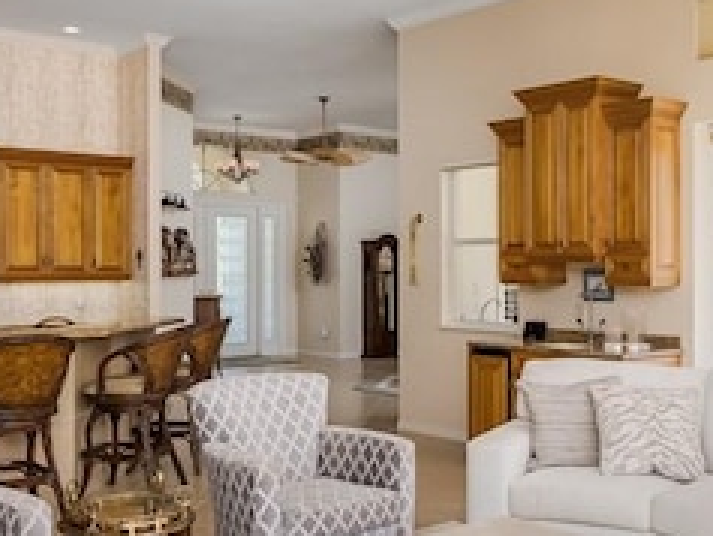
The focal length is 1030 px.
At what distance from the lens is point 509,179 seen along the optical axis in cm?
693

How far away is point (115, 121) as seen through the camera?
913 cm

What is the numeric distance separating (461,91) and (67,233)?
3.36m

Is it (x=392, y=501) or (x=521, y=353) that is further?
(x=521, y=353)

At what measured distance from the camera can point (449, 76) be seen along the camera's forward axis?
777 centimetres

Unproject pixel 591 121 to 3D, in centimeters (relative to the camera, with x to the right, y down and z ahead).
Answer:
(144, -88, 629)

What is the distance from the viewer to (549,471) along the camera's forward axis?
431 cm

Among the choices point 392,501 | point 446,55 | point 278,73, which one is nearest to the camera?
point 392,501

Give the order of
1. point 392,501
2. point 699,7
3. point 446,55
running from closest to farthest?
point 392,501 < point 699,7 < point 446,55

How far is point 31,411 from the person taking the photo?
5.59 meters

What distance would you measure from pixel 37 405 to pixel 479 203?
3.67 metres

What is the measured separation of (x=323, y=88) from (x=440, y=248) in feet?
12.8

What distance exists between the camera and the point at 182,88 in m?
10.6

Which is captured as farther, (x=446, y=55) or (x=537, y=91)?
(x=446, y=55)

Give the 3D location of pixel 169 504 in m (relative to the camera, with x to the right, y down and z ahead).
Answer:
(-0.64, 0.83, 3.58)

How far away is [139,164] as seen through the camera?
881cm

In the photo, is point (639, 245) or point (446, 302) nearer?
point (639, 245)

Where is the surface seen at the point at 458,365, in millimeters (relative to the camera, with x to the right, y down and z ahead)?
(791, 754, 7757)

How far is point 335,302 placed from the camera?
571 inches

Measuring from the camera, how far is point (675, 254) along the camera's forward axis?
6.14 metres

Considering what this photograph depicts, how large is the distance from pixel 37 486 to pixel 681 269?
397 centimetres

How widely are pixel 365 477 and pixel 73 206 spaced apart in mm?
5097

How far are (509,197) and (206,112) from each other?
6.71m
